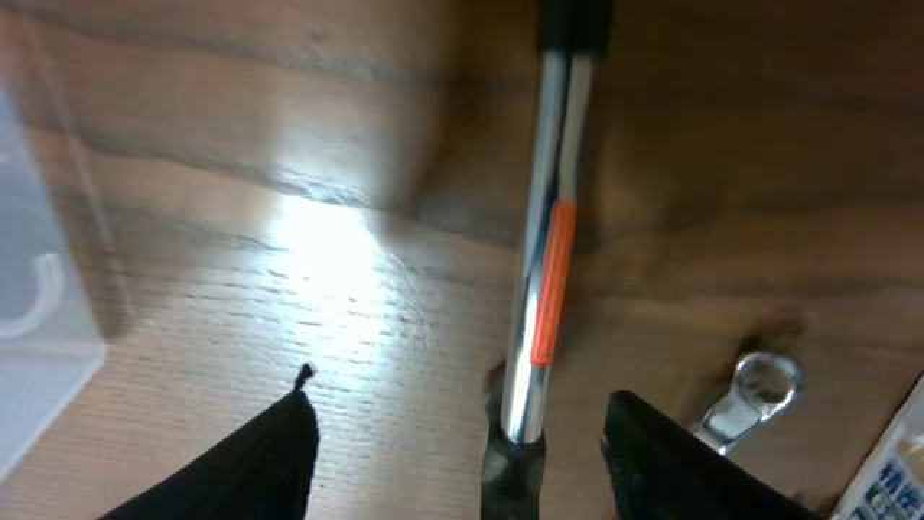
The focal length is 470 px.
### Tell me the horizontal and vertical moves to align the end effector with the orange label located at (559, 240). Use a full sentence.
The lateral and vertical move bringing the gripper in line with the orange label located at (559, 240) is 1.9 centimetres right and 3.8 centimetres up.

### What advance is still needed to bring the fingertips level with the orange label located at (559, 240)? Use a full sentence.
Only counting the approach direction, the orange label located at (559, 240) is forward of the fingertip plane by 0.8 centimetres.

